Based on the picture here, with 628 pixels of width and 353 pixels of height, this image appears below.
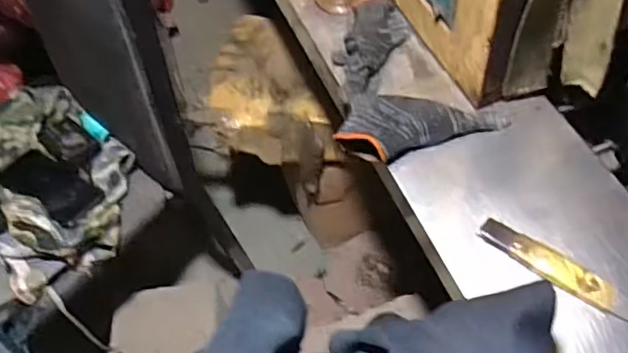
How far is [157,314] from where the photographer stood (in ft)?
3.70

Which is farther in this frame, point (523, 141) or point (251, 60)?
point (251, 60)

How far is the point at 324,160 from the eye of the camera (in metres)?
1.06

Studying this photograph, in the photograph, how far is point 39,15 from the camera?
0.92m

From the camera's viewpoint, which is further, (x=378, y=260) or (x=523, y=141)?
(x=378, y=260)

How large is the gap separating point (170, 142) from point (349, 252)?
0.59 m

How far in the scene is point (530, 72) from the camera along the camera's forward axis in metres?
0.61

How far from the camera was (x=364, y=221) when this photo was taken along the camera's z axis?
3.984ft

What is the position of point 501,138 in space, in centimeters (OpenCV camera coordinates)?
(21.2, -4.2, 63.0)

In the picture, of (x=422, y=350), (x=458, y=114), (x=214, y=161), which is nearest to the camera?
(x=422, y=350)

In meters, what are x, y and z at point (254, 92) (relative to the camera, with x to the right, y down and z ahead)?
(-0.108, -0.154, 1.062)

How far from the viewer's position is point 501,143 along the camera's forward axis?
2.068ft

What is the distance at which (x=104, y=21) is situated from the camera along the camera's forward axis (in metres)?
0.75

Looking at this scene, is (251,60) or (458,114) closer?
(458,114)

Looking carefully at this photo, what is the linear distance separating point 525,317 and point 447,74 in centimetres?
35.4

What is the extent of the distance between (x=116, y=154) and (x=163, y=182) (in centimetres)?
8.6

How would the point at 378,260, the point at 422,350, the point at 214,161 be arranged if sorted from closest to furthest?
1. the point at 422,350
2. the point at 378,260
3. the point at 214,161

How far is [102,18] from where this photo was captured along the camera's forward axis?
74.6 centimetres

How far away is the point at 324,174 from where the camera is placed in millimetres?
1091

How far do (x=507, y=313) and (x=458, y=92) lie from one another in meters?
0.34

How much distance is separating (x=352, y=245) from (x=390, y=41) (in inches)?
28.78

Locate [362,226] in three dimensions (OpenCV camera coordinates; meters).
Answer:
(0.105, 0.109, 1.223)

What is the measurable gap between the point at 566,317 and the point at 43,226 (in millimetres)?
727
